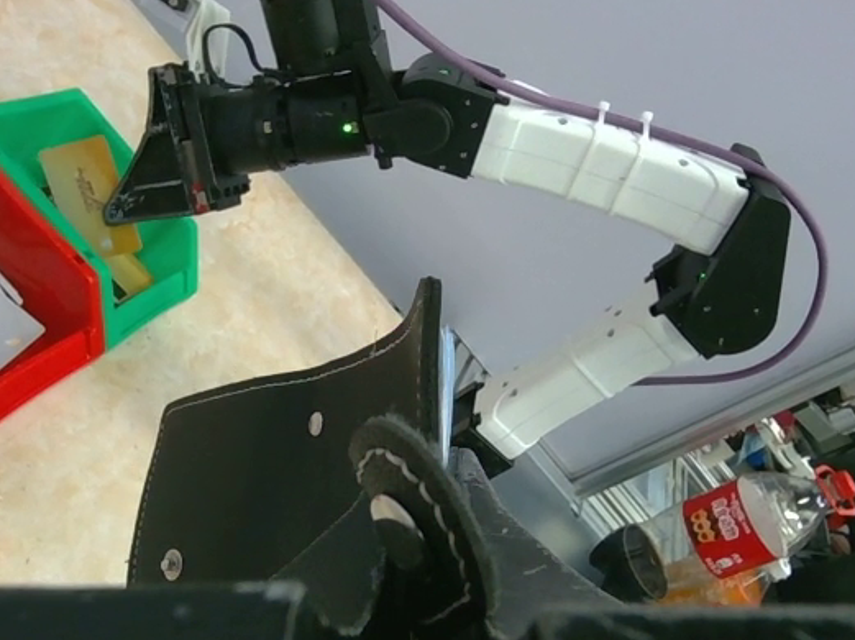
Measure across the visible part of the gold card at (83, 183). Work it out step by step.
True size ≈ 9.3 cm
Edge pixels: (70, 143), (109, 257)
Apparent size = √((109 - 70)² + (257 - 143)²) = 120 px
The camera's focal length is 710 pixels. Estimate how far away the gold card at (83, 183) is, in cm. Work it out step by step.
Depth = focal length × true size / apparent size = 710 × 9.3 / 120 = 55.0 cm
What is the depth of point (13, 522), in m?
0.451
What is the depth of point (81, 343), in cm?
49.9
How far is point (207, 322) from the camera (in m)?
0.663
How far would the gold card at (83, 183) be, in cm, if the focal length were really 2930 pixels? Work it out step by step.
Depth = focal length × true size / apparent size = 2930 × 9.3 / 120 = 227.1 cm
